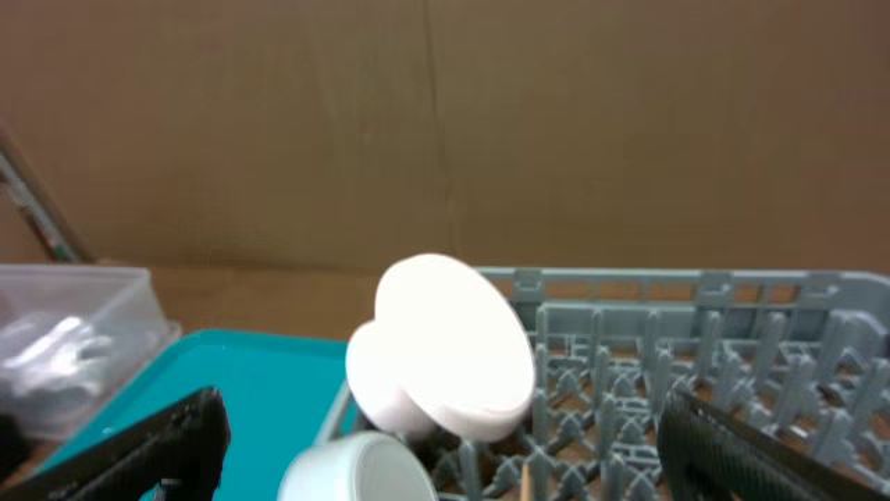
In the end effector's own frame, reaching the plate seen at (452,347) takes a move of 0.8 cm to the right, 16.1 cm down and 23.8 cm forward.
